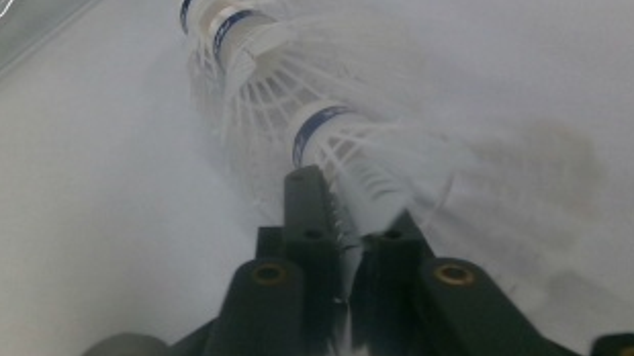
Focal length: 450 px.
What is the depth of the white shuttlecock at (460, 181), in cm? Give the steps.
Actual size: about 8.3 cm
Opposite edges: (300, 111), (576, 232)
Apparent size = sqrt((576 - 300)^2 + (232 - 111)^2) = 301 px
Distance from the camera = focal length * actual size / apparent size = 450 * 8.3 / 301 = 12.4 cm
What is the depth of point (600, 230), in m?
0.12
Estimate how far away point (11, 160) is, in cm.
19.4
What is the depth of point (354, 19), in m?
0.17
